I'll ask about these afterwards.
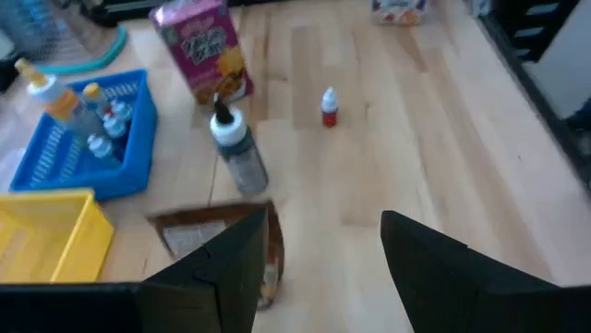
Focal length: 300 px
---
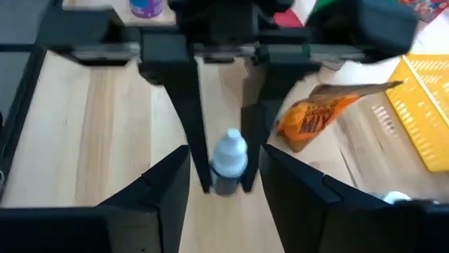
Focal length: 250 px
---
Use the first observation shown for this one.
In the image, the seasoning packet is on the left.
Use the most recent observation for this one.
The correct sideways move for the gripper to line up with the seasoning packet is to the right.
